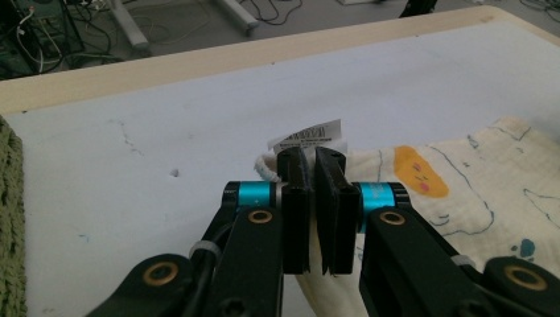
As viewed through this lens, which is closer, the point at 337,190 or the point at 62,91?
the point at 337,190

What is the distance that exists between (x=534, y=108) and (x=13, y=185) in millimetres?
425

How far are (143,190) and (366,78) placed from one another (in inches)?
8.76

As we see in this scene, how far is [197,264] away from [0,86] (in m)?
0.294

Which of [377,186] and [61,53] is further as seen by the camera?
[61,53]

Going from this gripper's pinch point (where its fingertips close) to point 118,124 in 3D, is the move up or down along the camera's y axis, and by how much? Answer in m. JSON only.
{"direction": "up", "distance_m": 0.032}

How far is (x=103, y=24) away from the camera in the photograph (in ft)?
4.790

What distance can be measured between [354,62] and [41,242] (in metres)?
0.289

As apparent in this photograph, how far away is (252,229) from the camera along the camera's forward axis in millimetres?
66

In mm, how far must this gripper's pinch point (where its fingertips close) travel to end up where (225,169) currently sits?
92

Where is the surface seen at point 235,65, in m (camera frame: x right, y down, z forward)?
(-0.045, -0.095, 0.291)

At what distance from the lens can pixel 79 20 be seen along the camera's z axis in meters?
1.453

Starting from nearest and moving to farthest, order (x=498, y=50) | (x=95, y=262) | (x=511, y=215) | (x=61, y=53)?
(x=95, y=262)
(x=511, y=215)
(x=498, y=50)
(x=61, y=53)

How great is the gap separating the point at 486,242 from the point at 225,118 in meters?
0.199

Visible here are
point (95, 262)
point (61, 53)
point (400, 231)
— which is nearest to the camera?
point (400, 231)

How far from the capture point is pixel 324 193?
0.288ft

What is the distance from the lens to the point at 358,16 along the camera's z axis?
1890 millimetres

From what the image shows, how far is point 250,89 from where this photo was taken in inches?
9.85

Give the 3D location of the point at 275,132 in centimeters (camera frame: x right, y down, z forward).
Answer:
(-0.4, -2.0, 22.0)

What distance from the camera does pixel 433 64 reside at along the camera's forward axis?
1.040ft

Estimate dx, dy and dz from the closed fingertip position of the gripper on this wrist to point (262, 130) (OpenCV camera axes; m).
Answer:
(-0.023, -0.029, 0.107)

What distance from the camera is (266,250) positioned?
0.060m

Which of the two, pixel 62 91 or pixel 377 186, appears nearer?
pixel 377 186

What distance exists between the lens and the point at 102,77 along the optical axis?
262 millimetres

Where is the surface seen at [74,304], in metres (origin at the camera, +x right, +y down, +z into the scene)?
(-0.096, 0.068, 0.133)

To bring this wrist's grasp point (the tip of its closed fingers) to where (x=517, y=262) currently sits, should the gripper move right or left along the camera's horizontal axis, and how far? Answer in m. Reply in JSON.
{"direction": "right", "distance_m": 0.038}

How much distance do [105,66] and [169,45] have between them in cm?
128.5
